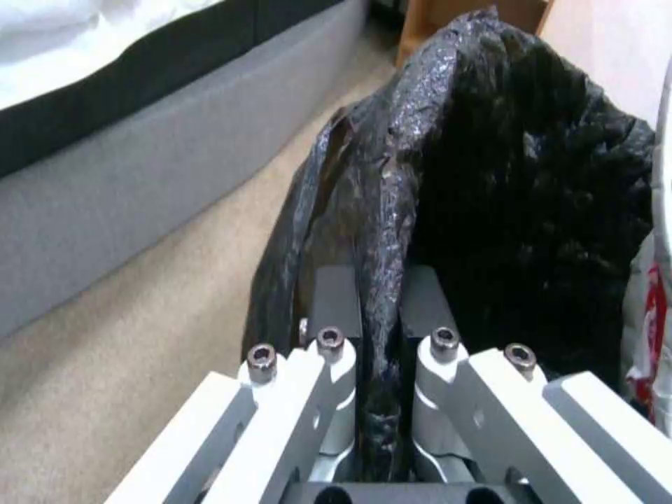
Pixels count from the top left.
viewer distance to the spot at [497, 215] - 195 mm
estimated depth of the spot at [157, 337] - 491 mm
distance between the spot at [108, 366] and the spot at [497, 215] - 493 mm
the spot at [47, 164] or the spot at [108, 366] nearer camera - the spot at [47, 164]
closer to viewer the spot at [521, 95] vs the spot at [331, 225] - the spot at [331, 225]
